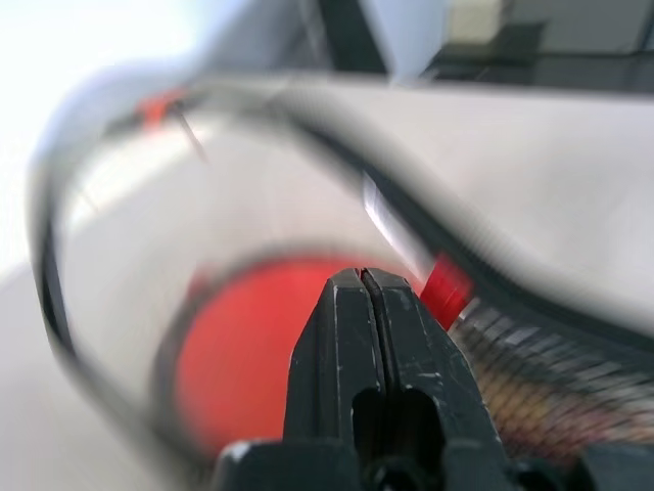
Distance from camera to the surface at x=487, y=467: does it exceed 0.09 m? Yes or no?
No

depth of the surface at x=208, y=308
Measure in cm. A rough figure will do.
26 cm

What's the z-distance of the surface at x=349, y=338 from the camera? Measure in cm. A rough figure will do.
7 cm

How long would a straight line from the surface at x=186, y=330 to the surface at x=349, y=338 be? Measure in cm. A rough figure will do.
21 cm

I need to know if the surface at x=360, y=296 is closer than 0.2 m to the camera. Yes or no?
Yes

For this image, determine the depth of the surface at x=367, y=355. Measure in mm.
64 mm

